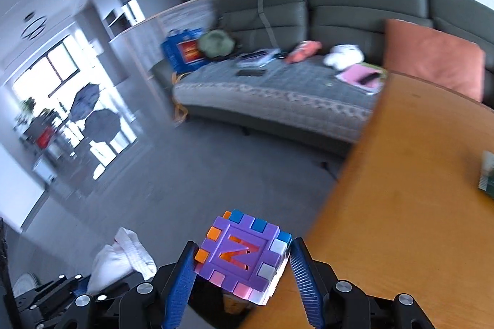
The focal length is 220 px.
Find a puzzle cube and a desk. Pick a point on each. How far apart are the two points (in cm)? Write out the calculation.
Puzzle cube: at (243, 257), depth: about 10.0 cm
Desk: at (406, 235), depth: about 17.7 cm
Offset across the image: about 16.6 cm
Depth offset = 17.7 - 10.0 = 7.7 cm
Total distance = sqrt(offset across the image^2 + depth offset^2) = sqrt(16.6^2 + 7.7^2) = 18.3 cm
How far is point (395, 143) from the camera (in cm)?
24.7
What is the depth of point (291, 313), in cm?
17.2
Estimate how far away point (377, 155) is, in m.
0.245
